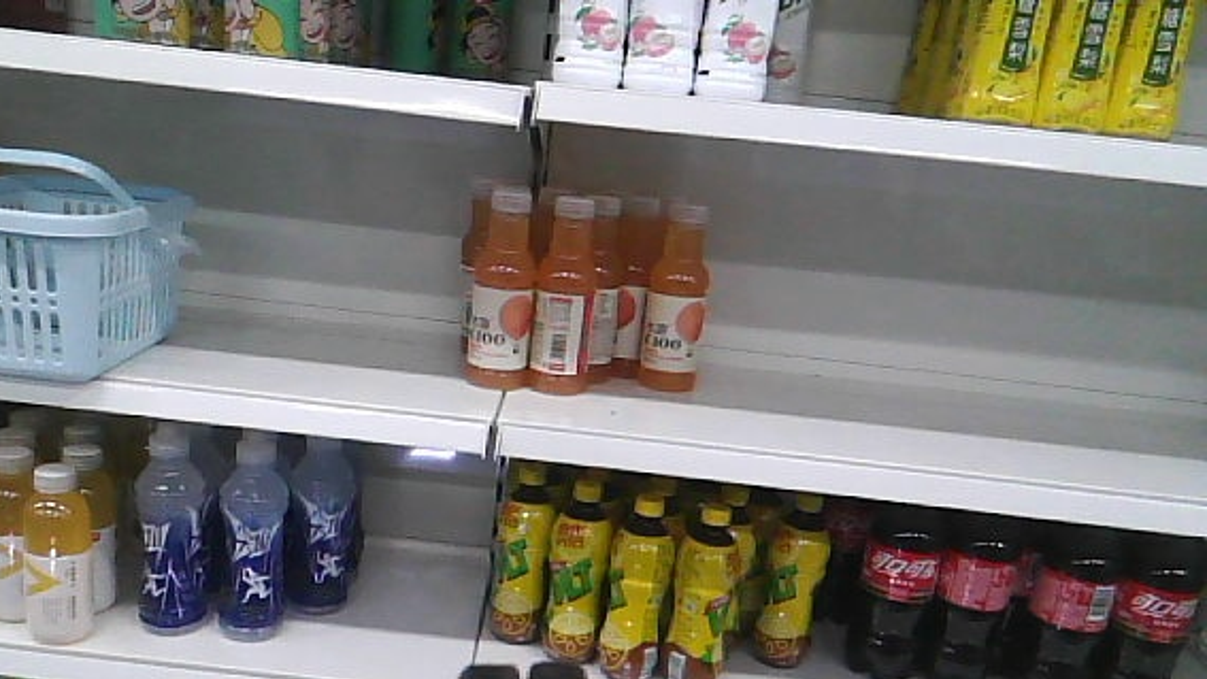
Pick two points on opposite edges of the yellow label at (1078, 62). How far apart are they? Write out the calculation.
Actual size ≈ 5.6 cm
Edge pixels: (1046, 56), (1111, 69)
Size in the image = sqrt((1111 - 1046)^2 + (69 - 56)^2) = 66 px
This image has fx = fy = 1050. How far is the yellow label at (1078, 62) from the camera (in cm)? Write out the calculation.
Depth = focal length * actual size / size in the image = 1050 * 5.6 / 66 = 89.1 cm
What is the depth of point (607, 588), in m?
1.15
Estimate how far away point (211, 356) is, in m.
1.10
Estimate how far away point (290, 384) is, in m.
1.03
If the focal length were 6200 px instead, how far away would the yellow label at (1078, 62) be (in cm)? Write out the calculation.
Depth = focal length * actual size / size in the image = 6200 * 5.6 / 66 = 526.1 cm
